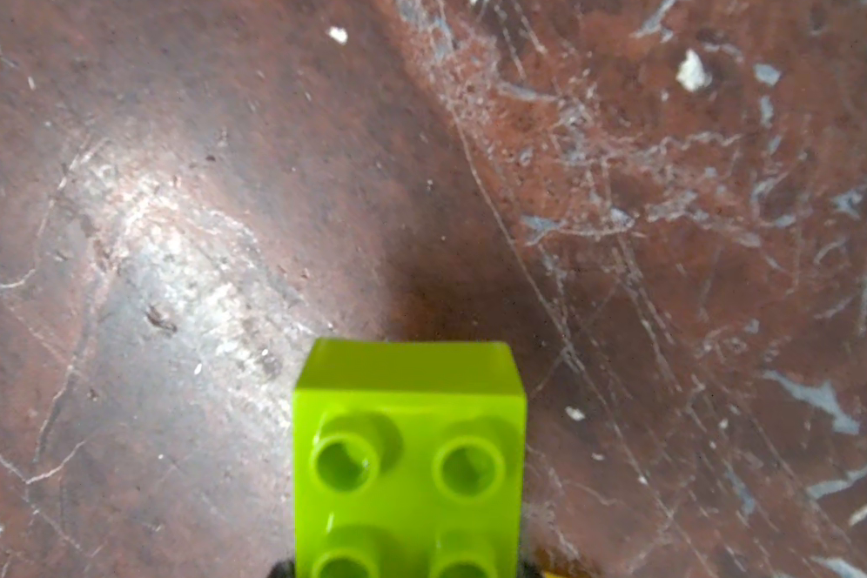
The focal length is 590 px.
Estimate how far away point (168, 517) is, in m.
0.14
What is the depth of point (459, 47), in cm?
10.8
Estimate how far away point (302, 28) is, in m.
0.11
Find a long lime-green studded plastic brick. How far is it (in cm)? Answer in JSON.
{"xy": [404, 413], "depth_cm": 7.8}
